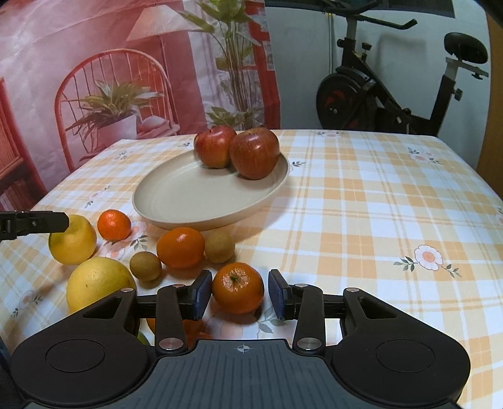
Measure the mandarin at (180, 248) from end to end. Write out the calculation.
Real size: about 3.4 cm
Edges: (180, 227), (180, 268)
Apparent size = 268 - 227 = 41 px
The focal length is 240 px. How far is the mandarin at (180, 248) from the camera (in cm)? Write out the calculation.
Depth = focal length * real size / apparent size = 240 * 3.4 / 41 = 19.9 cm
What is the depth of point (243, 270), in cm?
13.4
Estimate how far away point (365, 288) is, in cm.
15.2
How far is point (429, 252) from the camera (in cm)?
16.0
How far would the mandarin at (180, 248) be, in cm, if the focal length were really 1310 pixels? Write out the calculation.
Depth = focal length * real size / apparent size = 1310 * 3.4 / 41 = 108.6 cm
